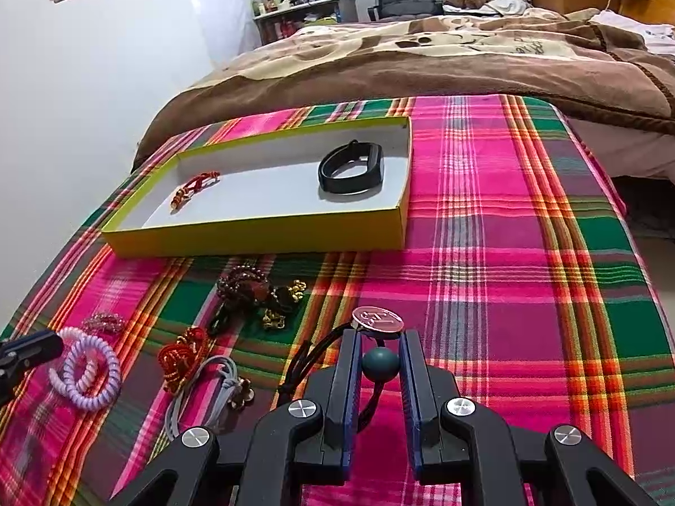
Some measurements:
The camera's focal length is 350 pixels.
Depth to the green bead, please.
about 10.8 centimeters

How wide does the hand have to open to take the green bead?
about 1.3 centimeters

